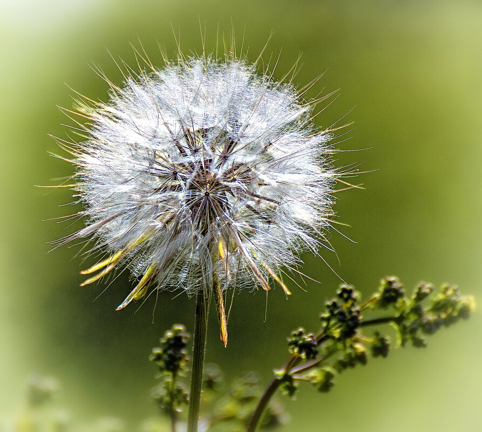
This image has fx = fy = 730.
[INFO] width of the dandelion seed located at x=202, y=178: 51 millimeters
[INFO] spatial distance the small green bud located at x=303, y=344 to the dandelion seed located at x=202, y=178: 36 millimeters
